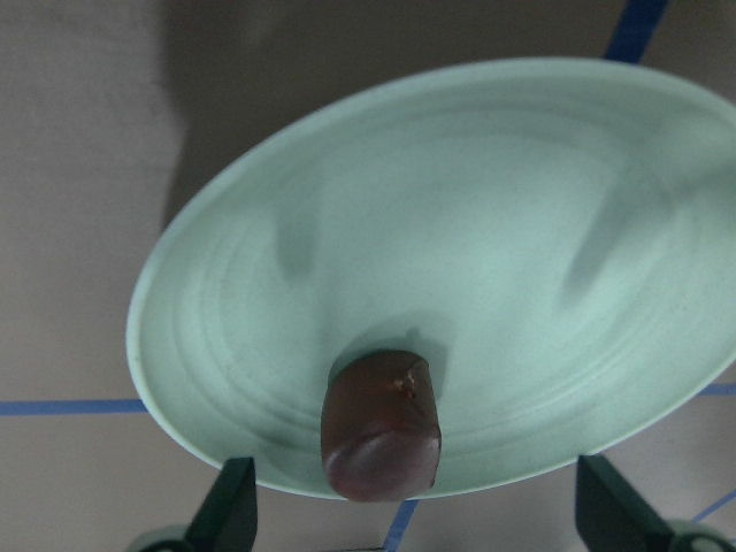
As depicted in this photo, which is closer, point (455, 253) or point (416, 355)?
point (455, 253)

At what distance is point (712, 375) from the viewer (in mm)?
192

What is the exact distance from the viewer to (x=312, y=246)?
15.6 centimetres

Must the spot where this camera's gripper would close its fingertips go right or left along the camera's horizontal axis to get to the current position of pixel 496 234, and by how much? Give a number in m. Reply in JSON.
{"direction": "right", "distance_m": 0.026}

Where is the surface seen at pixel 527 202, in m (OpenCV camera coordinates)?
(0.045, -0.021, 0.154)

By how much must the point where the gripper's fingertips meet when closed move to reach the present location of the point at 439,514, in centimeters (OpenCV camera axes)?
(3.0, 9.1, 17.1)

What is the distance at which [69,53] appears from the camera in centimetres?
11.4

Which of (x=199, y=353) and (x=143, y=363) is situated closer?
(x=143, y=363)

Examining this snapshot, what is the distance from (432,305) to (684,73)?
0.098 m

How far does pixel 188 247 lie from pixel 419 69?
0.070 meters

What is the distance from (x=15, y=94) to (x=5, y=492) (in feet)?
0.687

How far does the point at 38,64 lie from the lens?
115 millimetres

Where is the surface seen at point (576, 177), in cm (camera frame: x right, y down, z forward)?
(5.7, -2.7, 14.9)

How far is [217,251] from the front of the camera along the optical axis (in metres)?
0.145

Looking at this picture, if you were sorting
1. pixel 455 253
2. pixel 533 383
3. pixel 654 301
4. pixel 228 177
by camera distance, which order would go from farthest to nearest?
1. pixel 533 383
2. pixel 654 301
3. pixel 455 253
4. pixel 228 177

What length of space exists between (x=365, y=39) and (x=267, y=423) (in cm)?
14.8

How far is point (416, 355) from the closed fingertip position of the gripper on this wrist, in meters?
0.043

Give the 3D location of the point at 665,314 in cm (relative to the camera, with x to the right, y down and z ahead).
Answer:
(10.5, 1.4, 19.1)

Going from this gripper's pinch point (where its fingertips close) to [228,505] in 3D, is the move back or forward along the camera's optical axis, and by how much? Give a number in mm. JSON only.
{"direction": "back", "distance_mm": 40}

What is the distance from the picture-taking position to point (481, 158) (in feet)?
0.460

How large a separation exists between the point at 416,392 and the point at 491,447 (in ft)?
0.264

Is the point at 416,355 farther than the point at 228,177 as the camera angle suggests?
Yes

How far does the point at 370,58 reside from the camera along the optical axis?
0.399ft

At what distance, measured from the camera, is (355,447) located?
0.173 metres

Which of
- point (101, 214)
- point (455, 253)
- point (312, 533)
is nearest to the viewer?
point (101, 214)

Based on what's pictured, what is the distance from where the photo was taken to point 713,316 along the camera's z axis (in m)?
0.181

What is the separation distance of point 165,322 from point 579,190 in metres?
0.124
